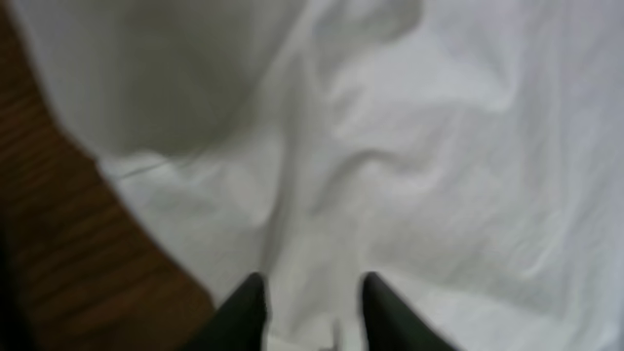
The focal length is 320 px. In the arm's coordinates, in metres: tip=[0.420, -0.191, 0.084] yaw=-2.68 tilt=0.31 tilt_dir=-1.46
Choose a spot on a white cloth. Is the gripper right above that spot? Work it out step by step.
White cloth: pixel (332, 139)
Where the gripper would land: (295, 208)
Offset right in the picture ≈ 0.022 m
Offset up in the picture ≈ 0.039 m
Picture right, in the arm's axes = (cos(yaw), sin(yaw)) = (cos(-2.68), sin(-2.68)) = (-0.895, -0.445)
Picture up, in the arm's axes = (-sin(yaw), cos(yaw)) = (0.445, -0.895)
Move = offset right × picture right + offset up × picture up = 0.022 × (-0.895, -0.445) + 0.039 × (0.445, -0.895) = (-0.002, -0.045) m
Goal = tip + move = (0.420, -0.191) + (-0.002, -0.045) = (0.418, -0.236) m
Distance to move = √((-0.002)² + (-0.045)²) = 0.045 m
Lined up (within 0.02 m)? 0.045 ≥ 0.02, so no
